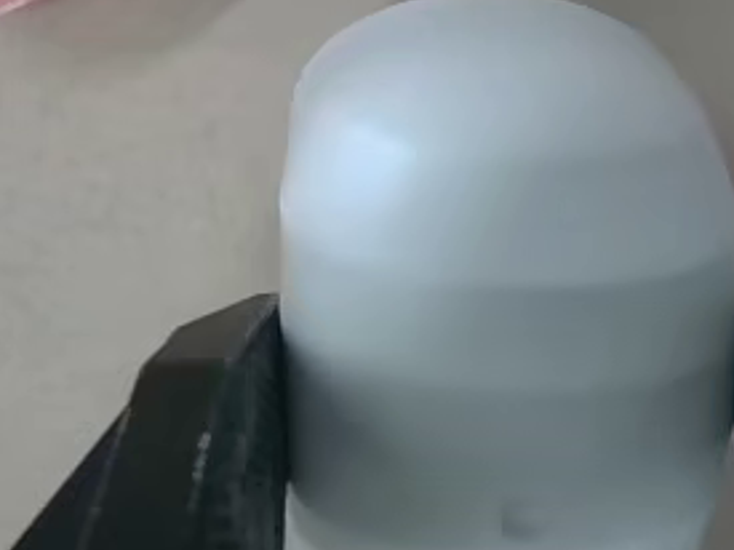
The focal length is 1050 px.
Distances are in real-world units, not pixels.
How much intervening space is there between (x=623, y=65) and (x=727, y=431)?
35mm

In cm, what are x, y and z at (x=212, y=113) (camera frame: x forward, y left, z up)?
(12.2, 1.8, 1.9)

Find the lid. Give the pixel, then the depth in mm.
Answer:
[513,233], 82 mm

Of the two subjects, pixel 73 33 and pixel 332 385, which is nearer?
pixel 332 385

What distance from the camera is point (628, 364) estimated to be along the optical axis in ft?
0.277

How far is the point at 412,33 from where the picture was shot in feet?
0.333

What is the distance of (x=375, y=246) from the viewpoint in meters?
0.086

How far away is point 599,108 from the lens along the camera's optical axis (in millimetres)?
89

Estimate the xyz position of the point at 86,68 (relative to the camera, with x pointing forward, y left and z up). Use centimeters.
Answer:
(12.6, 3.3, 2.5)

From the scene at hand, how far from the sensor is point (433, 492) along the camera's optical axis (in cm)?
8.7

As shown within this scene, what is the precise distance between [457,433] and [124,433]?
2.7cm

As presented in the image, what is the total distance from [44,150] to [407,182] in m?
0.060

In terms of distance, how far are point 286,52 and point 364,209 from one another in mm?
38

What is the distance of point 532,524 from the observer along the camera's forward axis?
3.41 inches

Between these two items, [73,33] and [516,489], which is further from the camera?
[73,33]

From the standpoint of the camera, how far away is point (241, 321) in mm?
93

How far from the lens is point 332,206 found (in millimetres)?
92
